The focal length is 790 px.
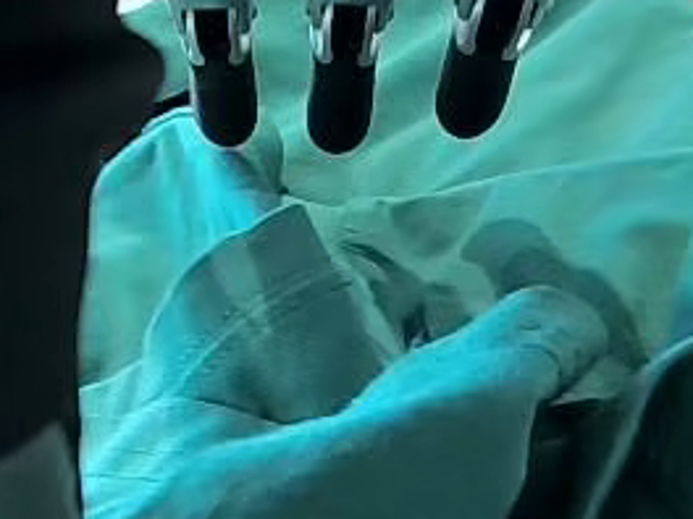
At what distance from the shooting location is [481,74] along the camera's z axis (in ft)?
0.517

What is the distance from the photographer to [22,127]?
0.053m

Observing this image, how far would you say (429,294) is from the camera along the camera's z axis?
0.174 m

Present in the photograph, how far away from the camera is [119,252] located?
0.219 metres

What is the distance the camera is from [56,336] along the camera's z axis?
0.204 feet

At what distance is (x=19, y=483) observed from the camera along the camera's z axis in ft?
0.204

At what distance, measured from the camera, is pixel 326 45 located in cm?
16.3

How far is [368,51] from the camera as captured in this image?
0.546 feet
